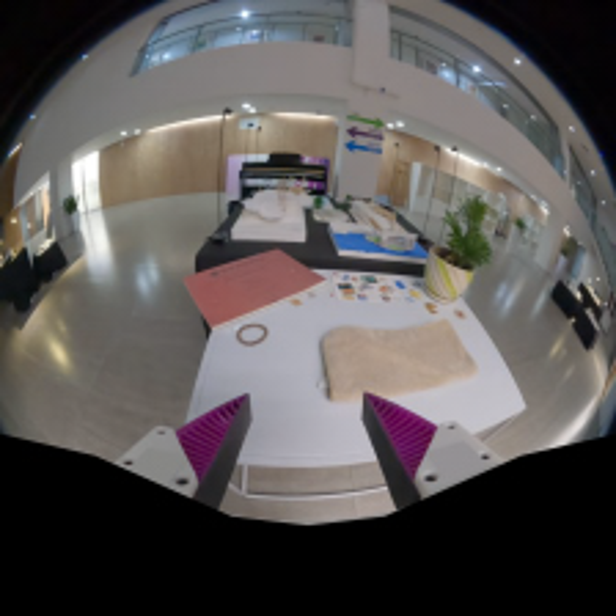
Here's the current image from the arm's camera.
Between the table at (276, 386) and the spot at pixel (147, 202), the nearer to the camera turns out to be the table at (276, 386).
The range from the camera to the spot at pixel (468, 169) is 464.5cm.
Of the spot at pixel (383, 232) and the spot at pixel (127, 213), the more distant from the viewpoint is the spot at pixel (127, 213).
Measured from the camera, the spot at pixel (270, 441) is 34.9cm away.
Measured from the camera, the spot at pixel (287, 226) is 105.5cm away.
Along the camera's viewing axis, the spot at pixel (391, 259) is 95.4cm out.
